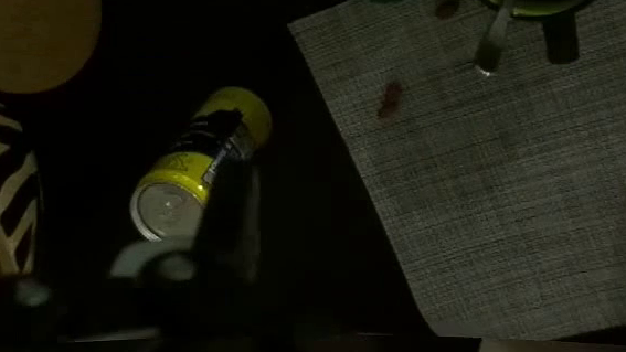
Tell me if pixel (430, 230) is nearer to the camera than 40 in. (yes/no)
yes
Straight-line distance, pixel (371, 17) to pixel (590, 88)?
6.4 in
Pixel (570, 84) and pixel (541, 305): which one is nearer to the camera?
pixel (570, 84)
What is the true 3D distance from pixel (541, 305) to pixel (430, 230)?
4.4 in
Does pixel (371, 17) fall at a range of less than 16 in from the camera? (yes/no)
no
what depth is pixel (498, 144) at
24.0 in
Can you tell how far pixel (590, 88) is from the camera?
22.4 in
